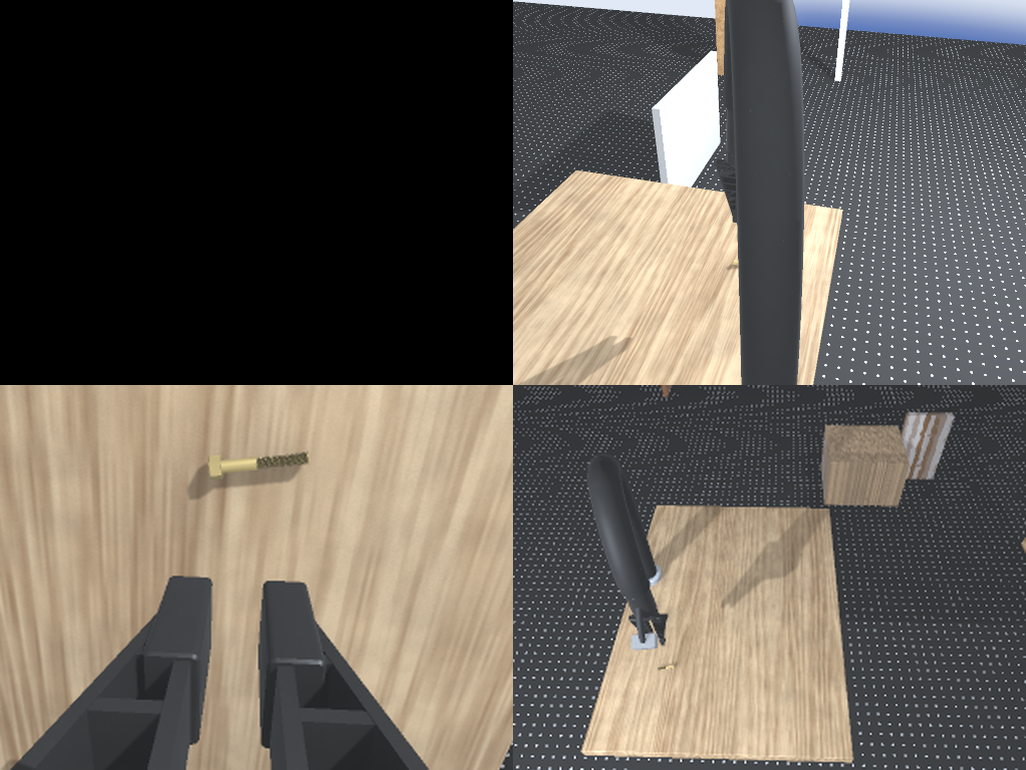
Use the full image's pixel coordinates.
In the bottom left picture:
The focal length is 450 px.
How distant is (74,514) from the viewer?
217 mm

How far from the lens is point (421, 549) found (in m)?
0.221

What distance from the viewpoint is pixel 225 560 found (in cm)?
22.6

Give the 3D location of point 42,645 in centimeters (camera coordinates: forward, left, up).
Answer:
(25.2, 12.0, -3.8)

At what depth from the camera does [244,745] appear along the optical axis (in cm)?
28.2

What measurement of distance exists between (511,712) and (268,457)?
0.198 meters

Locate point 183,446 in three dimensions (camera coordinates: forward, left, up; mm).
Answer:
(201, 33, 60)

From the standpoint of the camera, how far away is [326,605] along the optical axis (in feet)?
0.775

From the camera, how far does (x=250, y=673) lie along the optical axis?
0.257 meters

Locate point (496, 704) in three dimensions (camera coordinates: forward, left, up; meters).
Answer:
(0.262, -0.133, -0.069)

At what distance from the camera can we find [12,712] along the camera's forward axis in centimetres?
27.5

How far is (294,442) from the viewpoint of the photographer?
19.9cm

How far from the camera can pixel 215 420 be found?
0.196 m
